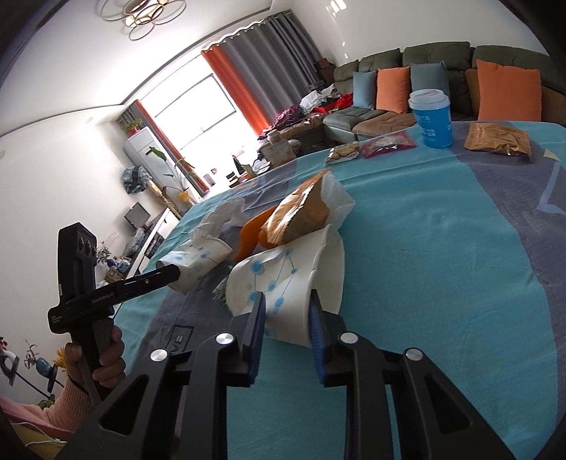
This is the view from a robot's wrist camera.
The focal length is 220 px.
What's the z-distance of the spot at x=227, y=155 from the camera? about 4.00 metres
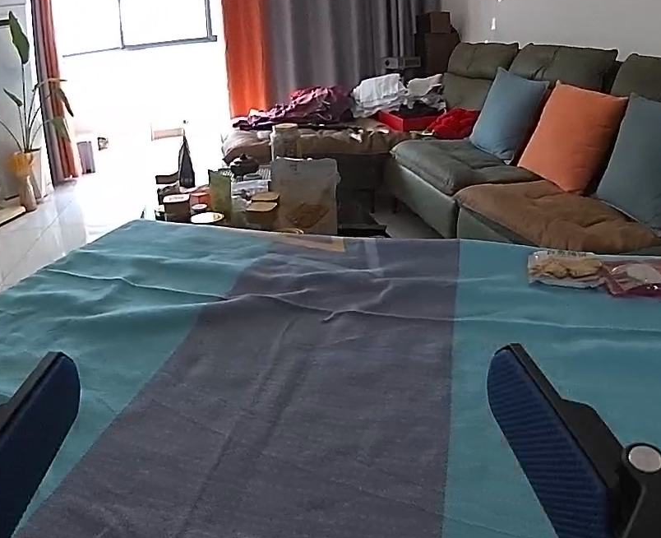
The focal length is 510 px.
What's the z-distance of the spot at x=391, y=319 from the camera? about 0.35 metres
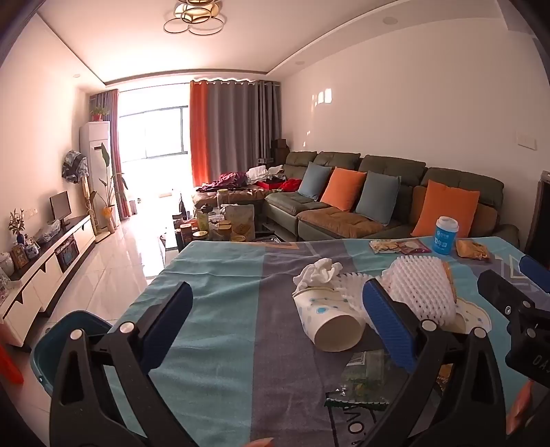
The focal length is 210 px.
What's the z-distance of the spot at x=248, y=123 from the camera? about 3.67 metres
